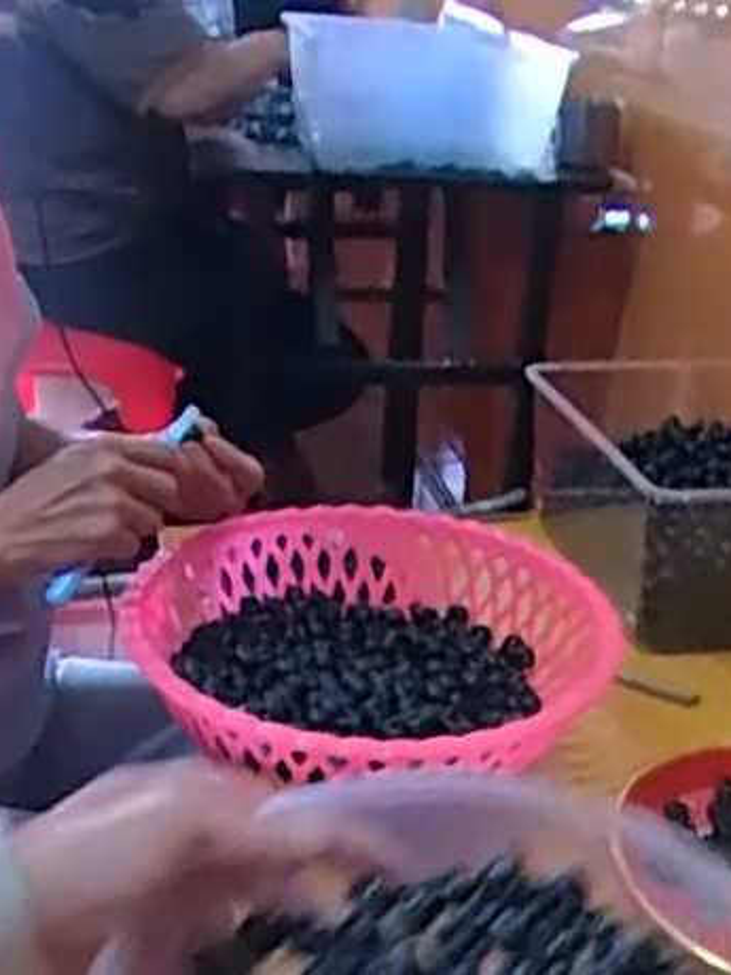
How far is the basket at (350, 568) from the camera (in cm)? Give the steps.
Opposite edges: (126, 654), (622, 626)
True span ≈ 32.3 cm
Span in the image = √((622 - 126)² + (654 - 626)²) = 497 px
Focal length ≈ 1310 px
Depth = focal length · true span / span in the image = 1310 · 32.3 / 497 = 85.1 cm
